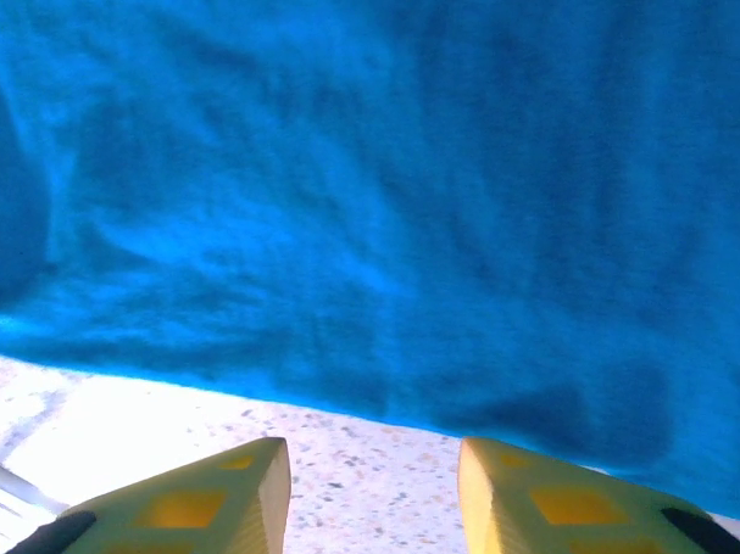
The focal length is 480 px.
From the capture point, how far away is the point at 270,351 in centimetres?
16.2

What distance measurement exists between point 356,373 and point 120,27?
5.07 inches

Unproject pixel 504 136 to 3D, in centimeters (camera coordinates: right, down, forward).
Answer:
(3.4, -3.5, 12.1)

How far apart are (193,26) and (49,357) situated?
0.14 meters

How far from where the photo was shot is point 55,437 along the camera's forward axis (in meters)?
0.24

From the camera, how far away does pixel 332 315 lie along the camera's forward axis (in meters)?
0.15

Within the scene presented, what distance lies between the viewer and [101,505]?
0.06 m

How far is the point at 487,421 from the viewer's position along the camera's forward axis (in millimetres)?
147

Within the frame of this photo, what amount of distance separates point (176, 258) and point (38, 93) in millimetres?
70

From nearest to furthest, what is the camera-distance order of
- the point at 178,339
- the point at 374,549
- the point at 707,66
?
1. the point at 707,66
2. the point at 178,339
3. the point at 374,549

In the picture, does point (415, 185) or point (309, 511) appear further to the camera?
point (309, 511)

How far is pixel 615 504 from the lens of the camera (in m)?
0.07

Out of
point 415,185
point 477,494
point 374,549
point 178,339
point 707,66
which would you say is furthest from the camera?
point 374,549

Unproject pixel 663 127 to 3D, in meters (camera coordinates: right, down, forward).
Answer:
(0.067, -0.034, 0.109)

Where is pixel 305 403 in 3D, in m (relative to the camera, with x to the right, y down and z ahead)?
(-0.022, 0.044, 0.163)

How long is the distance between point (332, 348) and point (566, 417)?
0.07 metres

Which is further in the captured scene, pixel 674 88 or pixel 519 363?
pixel 519 363

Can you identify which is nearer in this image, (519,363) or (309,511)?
(519,363)

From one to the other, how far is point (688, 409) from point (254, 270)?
13.3cm

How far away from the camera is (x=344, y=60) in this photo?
0.13m

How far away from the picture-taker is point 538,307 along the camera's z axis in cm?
13.1

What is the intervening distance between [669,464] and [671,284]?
54 millimetres

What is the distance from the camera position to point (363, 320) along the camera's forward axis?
14.9 centimetres
